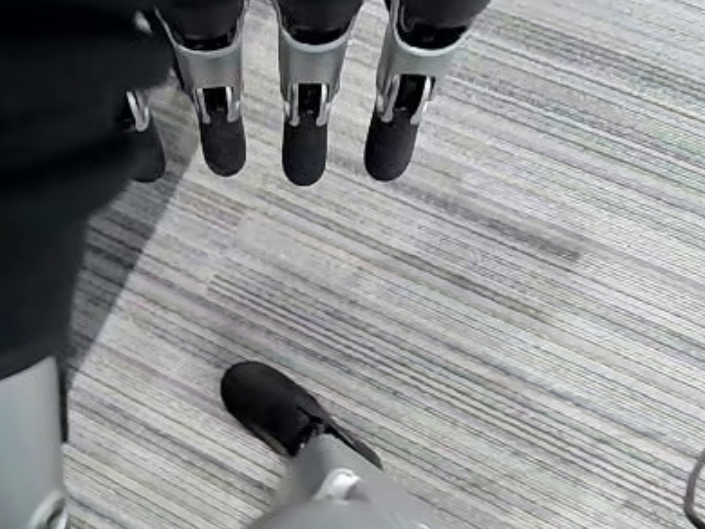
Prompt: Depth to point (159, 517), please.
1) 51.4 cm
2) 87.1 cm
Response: 1) 51.4 cm

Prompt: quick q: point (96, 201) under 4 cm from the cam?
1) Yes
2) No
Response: 2) No

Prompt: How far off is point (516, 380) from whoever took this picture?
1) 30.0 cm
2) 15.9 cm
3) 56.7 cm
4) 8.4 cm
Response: 3) 56.7 cm

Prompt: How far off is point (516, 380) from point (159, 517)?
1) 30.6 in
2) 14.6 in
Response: 2) 14.6 in

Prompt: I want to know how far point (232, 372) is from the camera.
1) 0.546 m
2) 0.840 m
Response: 1) 0.546 m

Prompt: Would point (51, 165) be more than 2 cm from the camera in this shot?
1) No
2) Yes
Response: 2) Yes

